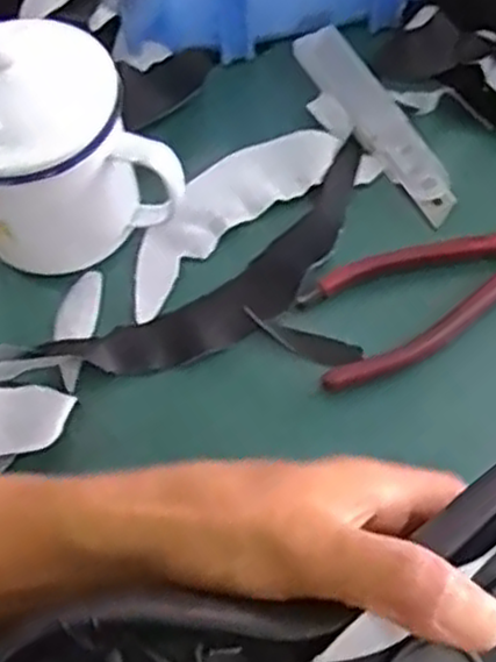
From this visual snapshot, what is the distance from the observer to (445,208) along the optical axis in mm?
421

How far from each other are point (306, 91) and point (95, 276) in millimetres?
159

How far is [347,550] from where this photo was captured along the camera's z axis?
224 mm

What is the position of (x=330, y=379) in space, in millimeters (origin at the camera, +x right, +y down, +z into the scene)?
(36, 21, 370)

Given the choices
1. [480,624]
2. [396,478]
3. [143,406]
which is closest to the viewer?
[480,624]

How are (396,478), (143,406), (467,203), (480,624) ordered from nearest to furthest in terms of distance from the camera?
(480,624), (396,478), (143,406), (467,203)

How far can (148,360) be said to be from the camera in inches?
15.08

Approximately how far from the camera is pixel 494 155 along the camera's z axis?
1.439 feet

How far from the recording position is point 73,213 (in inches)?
15.45

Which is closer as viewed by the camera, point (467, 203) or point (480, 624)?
point (480, 624)

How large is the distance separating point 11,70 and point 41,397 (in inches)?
5.21

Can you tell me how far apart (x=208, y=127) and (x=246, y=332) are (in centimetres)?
12.5

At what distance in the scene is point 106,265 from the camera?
412mm

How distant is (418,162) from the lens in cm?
42.6

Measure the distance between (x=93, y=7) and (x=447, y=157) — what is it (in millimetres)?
209

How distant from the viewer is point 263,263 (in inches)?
16.10

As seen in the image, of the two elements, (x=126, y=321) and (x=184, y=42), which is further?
(x=184, y=42)

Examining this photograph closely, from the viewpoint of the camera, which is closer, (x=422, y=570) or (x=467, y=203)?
(x=422, y=570)

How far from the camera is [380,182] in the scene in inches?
16.89

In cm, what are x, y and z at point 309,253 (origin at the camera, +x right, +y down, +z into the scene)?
(3.0, -3.8, 41.1)

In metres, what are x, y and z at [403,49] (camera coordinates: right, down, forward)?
(0.086, -0.155, 0.466)

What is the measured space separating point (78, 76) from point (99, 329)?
113 millimetres

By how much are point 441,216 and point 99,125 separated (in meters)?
0.176
